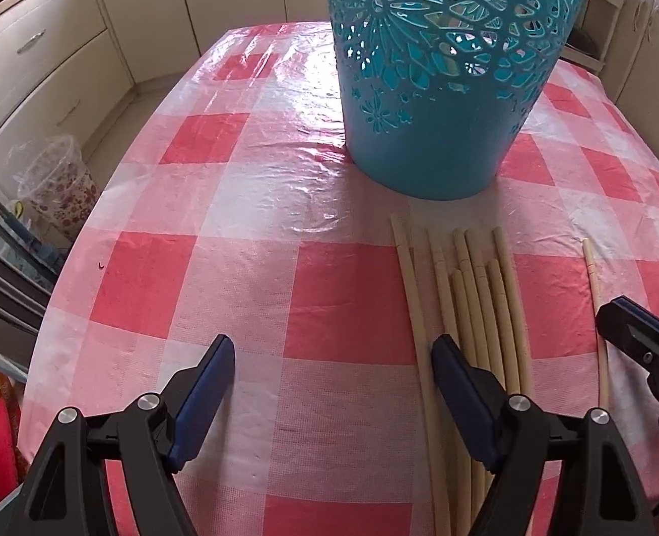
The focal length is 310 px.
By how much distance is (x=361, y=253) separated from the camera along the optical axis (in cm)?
14.3

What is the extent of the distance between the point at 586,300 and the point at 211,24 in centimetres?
128.8

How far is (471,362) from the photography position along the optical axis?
115 mm

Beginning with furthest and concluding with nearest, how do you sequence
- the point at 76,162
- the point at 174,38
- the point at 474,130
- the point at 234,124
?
the point at 174,38 > the point at 76,162 > the point at 234,124 > the point at 474,130

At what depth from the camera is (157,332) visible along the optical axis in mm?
126

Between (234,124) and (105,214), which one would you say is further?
(234,124)

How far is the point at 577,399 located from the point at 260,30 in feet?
1.471

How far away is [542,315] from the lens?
0.123 meters

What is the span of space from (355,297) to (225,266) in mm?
63

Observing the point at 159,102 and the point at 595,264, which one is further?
the point at 159,102

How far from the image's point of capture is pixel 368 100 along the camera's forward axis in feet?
0.408

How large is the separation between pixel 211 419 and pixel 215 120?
200 mm

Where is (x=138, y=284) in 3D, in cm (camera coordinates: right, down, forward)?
(-9.8, 0.9, 13.7)

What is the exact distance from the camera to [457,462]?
95 mm

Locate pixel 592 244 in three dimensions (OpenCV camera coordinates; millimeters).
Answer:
(162, -13, 139)

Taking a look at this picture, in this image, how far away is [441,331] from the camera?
0.124 m

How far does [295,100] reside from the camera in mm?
208

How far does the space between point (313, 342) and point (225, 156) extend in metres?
0.130

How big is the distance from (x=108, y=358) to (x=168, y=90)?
4.503ft

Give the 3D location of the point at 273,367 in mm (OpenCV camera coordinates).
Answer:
(-22, 40, 118)

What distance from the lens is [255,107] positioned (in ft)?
0.676

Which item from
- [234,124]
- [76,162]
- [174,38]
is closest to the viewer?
[234,124]
